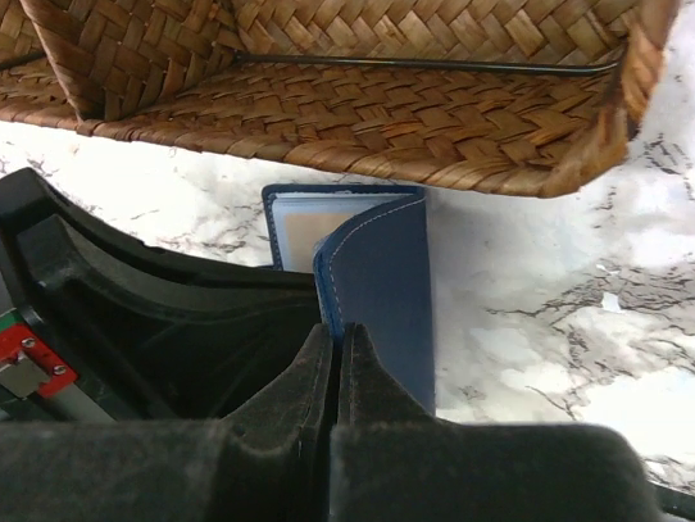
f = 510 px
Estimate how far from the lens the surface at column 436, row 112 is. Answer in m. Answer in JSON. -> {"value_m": 0.132}
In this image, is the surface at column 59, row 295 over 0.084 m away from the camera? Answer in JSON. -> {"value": true}
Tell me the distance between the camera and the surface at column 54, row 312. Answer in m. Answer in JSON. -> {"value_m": 0.111}
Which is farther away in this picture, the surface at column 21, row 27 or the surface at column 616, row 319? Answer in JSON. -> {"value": "surface at column 21, row 27"}
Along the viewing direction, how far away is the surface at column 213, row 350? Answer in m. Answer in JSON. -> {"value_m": 0.160}
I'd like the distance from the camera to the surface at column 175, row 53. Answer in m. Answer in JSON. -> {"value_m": 0.178}
